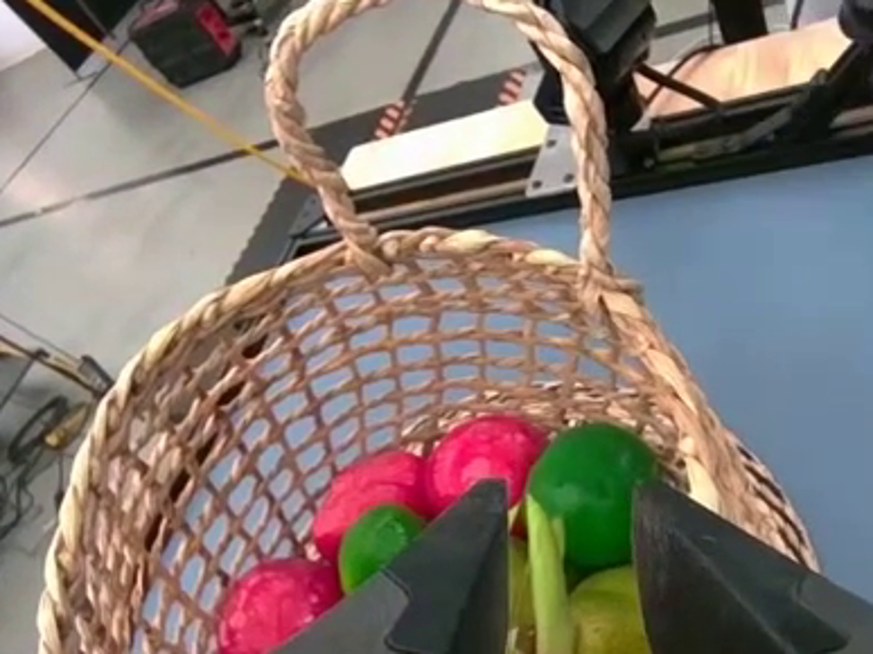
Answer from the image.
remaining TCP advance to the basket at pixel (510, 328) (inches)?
Roughly 12.0 in.
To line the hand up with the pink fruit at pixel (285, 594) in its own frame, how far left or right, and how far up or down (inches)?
Left 5.3 in, then down 7.3 in.
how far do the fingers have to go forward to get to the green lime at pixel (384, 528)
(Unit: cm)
Roughly 23.8 cm.
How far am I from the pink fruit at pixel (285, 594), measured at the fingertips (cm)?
Roughly 33.1 cm.
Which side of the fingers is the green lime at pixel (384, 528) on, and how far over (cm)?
Left 7.6 cm.
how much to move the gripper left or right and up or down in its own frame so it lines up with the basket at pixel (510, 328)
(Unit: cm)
Left 1.0 cm, then down 5.3 cm.
